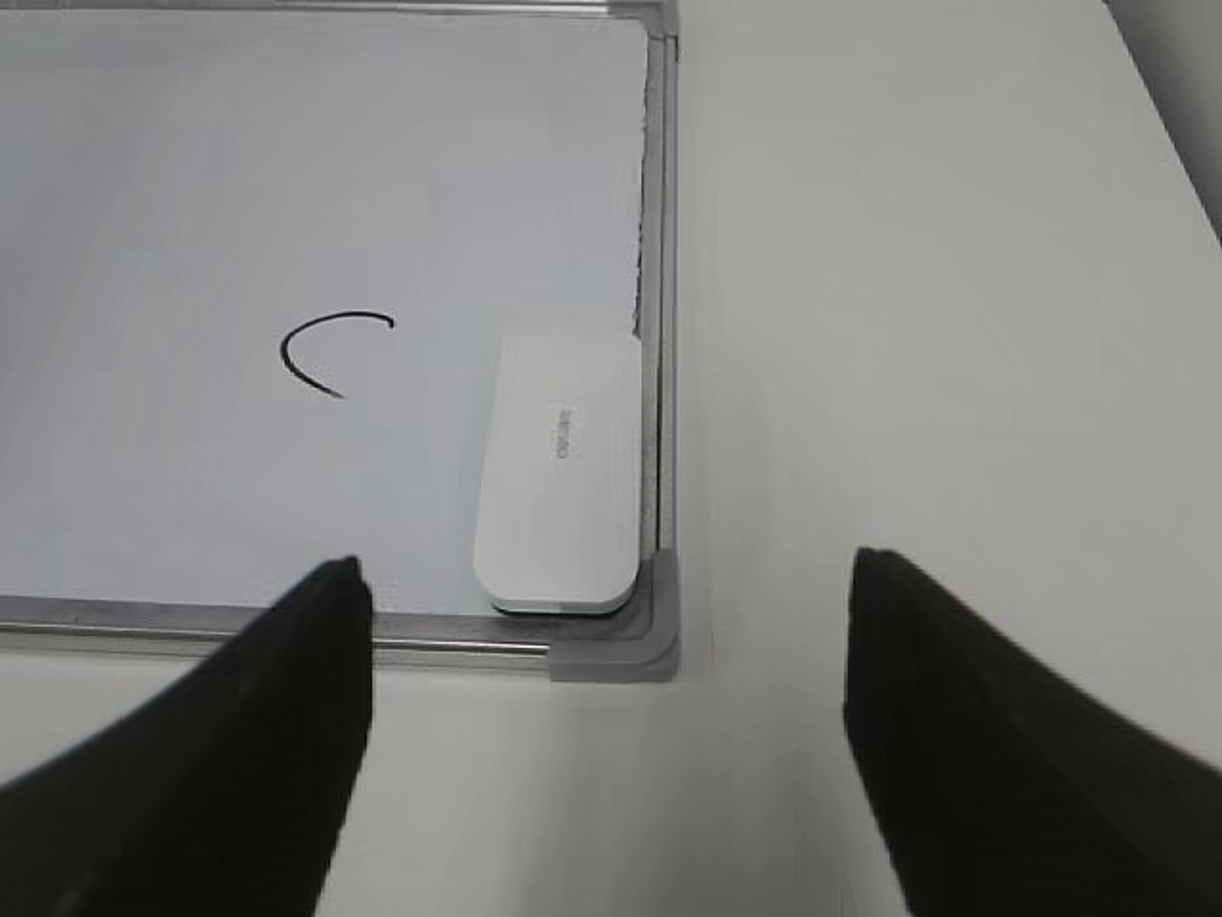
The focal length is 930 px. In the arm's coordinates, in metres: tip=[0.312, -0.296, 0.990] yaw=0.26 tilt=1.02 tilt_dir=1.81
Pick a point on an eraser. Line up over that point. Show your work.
Eraser: pixel (558, 474)
Going straight down, the gripper lands at: (583, 883)
Gap right in the picture ~ -0.010 m
Gap up in the picture ~ 0.150 m
Picture right, in the arm's axes = (cos(yaw), sin(yaw)) = (cos(0.26), sin(0.26)) = (0.966, 0.257)
Picture up, in the arm's axes = (-sin(yaw), cos(yaw)) = (-0.257, 0.966)
Move = gap right * picture right + gap up * picture up = -0.010 * (0.966, 0.257) + 0.150 * (-0.257, 0.966) = (-0.048, 0.142) m
New position = tip + move = (0.312, -0.296) + (-0.048, 0.142) = (0.264, -0.154) m
Distance to move = sqrt((-0.048)**2 + 0.142**2) = 0.150 m
Lined up before the move (within 0.02 m)? 0.150 >= 0.02, so no
